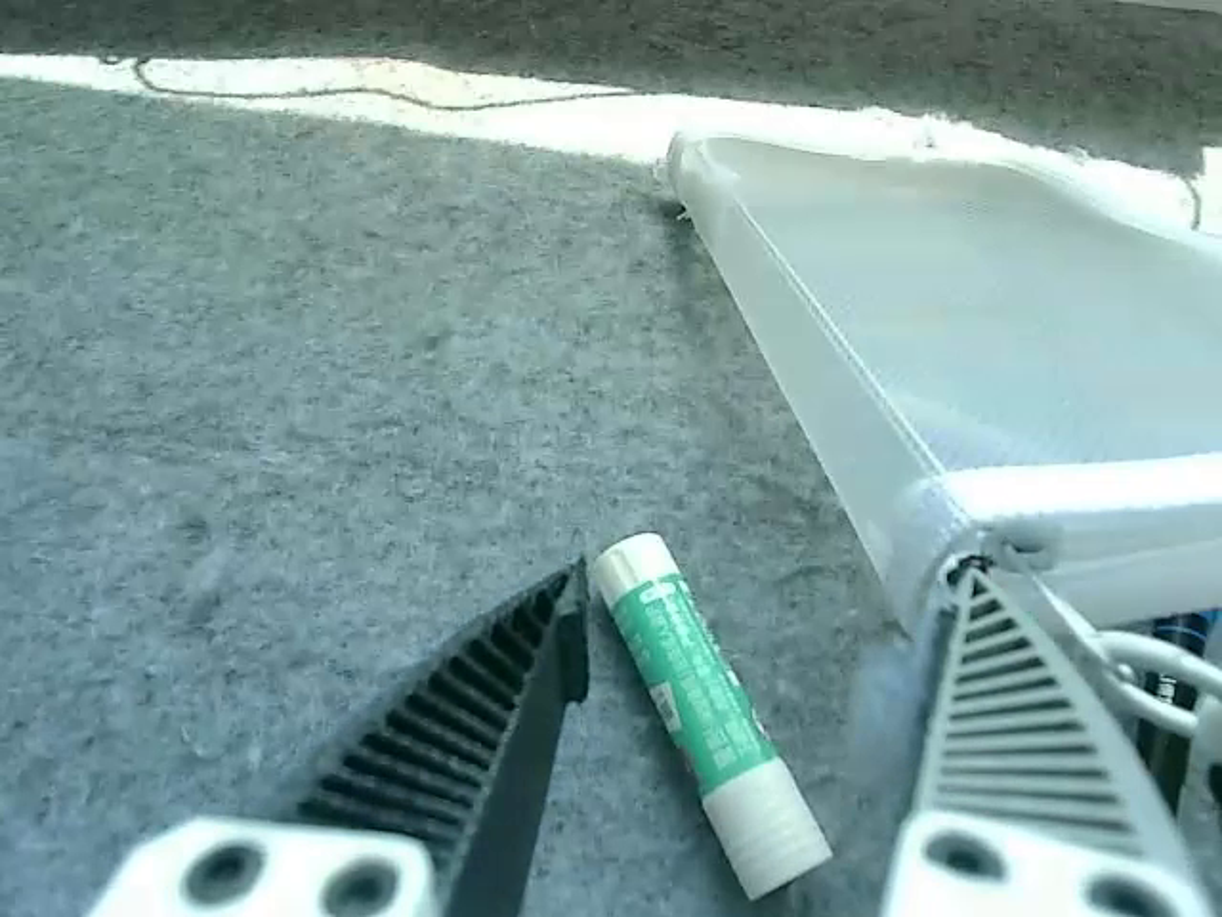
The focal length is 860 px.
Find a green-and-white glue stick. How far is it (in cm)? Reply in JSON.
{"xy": [770, 835], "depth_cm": 17.5}
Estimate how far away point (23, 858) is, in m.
0.18
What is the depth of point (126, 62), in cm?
34.3
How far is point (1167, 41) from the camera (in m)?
0.39
